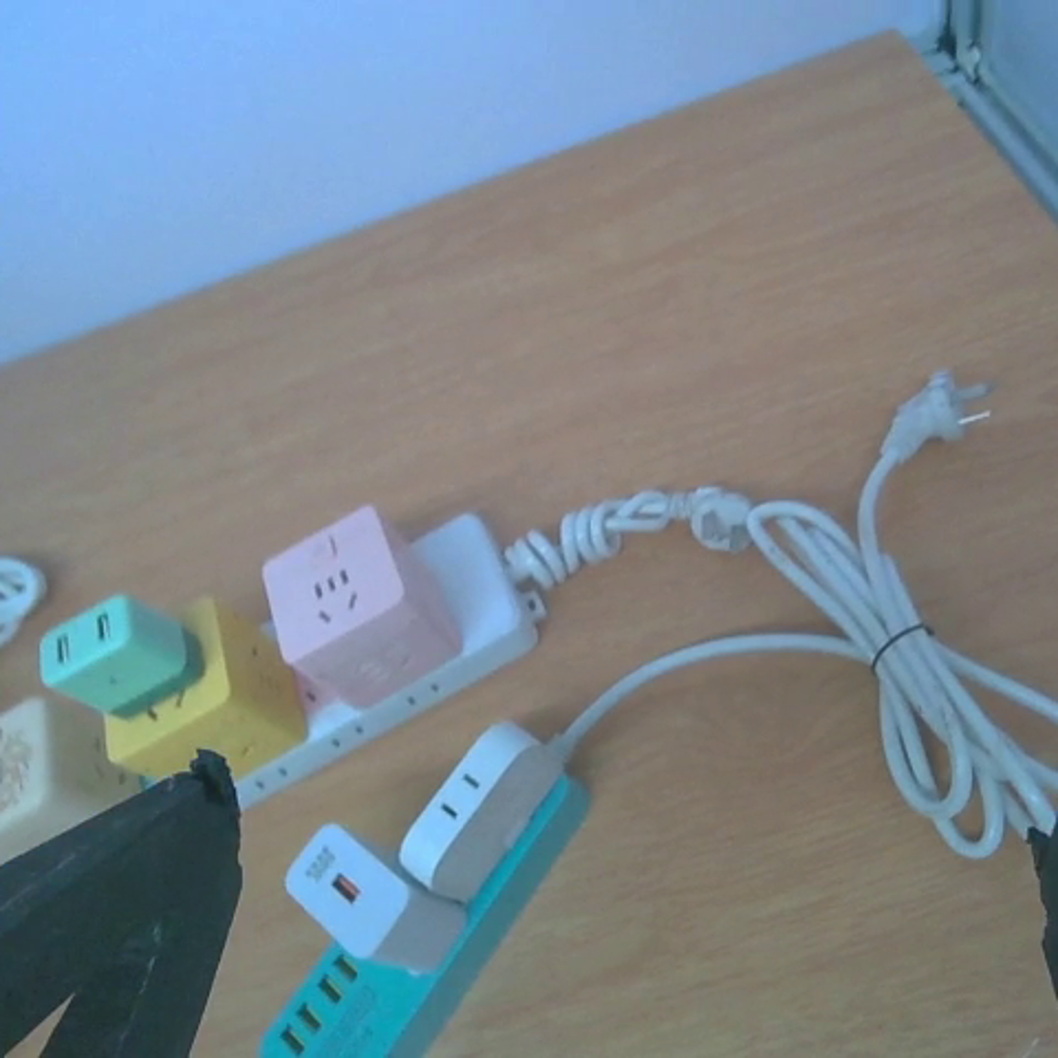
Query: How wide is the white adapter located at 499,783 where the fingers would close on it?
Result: 0.062 metres
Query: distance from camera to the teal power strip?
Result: 0.334 metres
